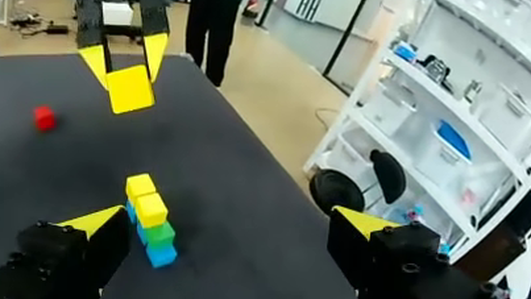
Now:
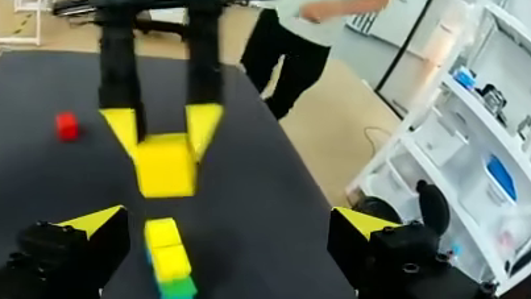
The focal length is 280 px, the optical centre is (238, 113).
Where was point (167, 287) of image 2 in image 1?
[149, 235]
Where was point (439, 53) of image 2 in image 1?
[384, 33]
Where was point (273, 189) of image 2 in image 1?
[229, 155]
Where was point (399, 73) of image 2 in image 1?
[346, 55]
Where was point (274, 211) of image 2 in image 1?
[233, 173]
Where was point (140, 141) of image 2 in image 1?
moved
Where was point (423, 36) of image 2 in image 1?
[367, 18]
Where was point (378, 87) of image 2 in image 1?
[326, 71]
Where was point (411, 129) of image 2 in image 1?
[359, 105]
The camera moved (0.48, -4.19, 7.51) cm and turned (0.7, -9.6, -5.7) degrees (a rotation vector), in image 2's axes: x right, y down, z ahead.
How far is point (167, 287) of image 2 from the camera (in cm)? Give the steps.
In image 1: (149, 235)
Lens distortion: too large to triangulate
Depth by eye ≈ 24.8 cm
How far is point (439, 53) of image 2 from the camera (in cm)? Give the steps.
In image 1: (384, 33)
Lens distortion: too large to triangulate
Depth by eye ≈ 246.3 cm
